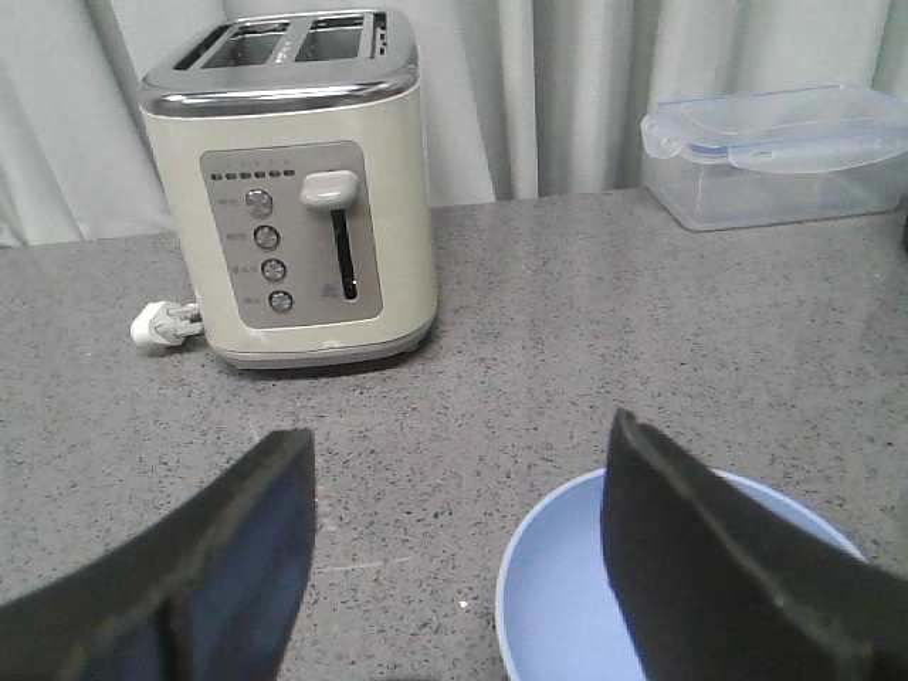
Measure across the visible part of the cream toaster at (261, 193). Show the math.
Real span ≈ 14.0 cm
Edges: (169, 202), (425, 178)
Apparent span = √((425 - 169)² + (202 - 178)²) = 257 px
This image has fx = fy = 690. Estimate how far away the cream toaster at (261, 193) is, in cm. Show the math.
Distance from the camera = focal length · real span / apparent span = 690 · 14.0 / 257 = 37.6 cm
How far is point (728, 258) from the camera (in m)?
0.541
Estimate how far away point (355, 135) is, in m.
0.357
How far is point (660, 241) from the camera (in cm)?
57.2
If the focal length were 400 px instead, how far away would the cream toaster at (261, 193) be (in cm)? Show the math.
Distance from the camera = focal length · real span / apparent span = 400 · 14.0 / 257 = 21.8 cm
